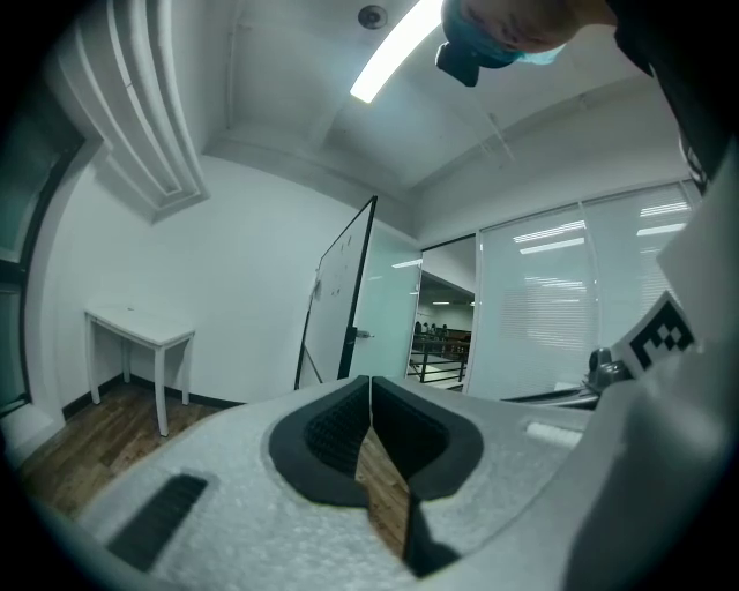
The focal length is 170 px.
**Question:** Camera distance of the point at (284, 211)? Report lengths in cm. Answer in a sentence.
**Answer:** From the viewpoint of this photo, the point at (284, 211) is 164.6 cm away.

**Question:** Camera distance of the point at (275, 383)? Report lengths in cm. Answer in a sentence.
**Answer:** From where the picture was taken, the point at (275, 383) is about 153.0 cm away.

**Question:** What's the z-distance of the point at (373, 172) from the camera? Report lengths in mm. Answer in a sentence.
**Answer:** In camera coordinates, the point at (373, 172) has a depth of 2345 mm.

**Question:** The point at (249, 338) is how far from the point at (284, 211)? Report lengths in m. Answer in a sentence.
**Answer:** The distance separating the point at (284, 211) and the point at (249, 338) is roughly 1.338 m.

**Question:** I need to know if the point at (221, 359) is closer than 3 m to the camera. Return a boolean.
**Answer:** True

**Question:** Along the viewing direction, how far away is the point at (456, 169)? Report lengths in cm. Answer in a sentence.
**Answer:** The point at (456, 169) has a depth from the camera of 215.1 cm.

